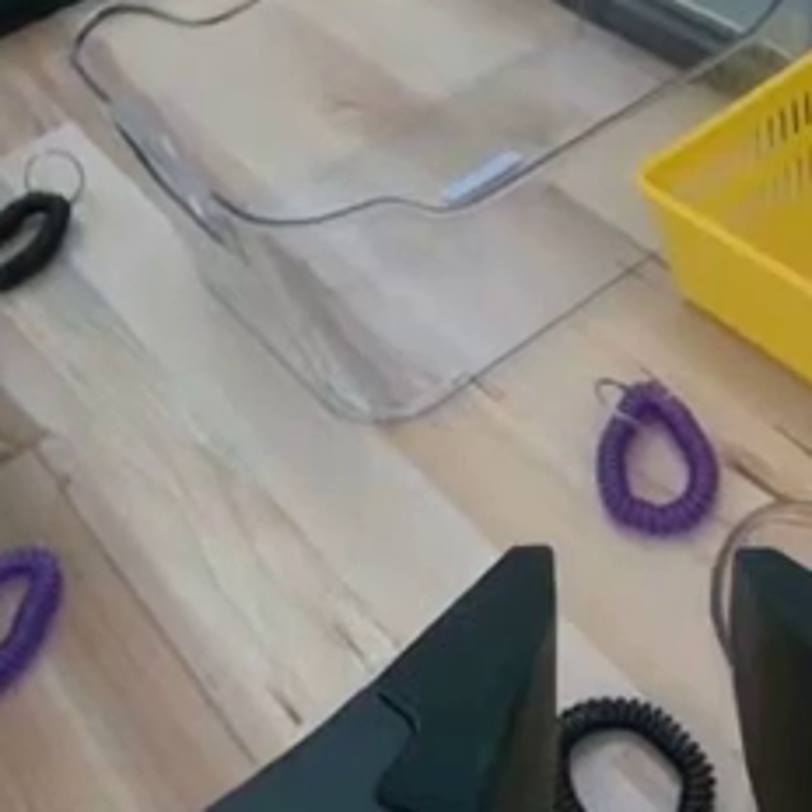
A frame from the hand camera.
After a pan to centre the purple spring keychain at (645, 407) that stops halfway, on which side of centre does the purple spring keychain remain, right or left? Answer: right
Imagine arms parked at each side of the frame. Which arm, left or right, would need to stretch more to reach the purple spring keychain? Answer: left
